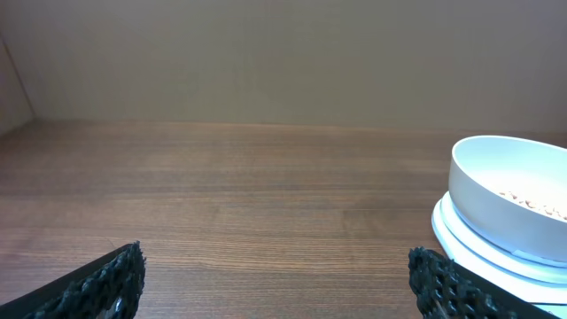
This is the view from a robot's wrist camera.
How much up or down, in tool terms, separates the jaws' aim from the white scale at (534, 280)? 5.5 in down.
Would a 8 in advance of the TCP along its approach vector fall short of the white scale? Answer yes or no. No.
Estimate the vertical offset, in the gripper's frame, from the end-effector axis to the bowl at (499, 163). 3.4 in down.
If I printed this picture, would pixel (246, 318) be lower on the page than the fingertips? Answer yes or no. Yes.
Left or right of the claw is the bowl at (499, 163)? Right.
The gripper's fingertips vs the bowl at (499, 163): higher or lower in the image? Lower.
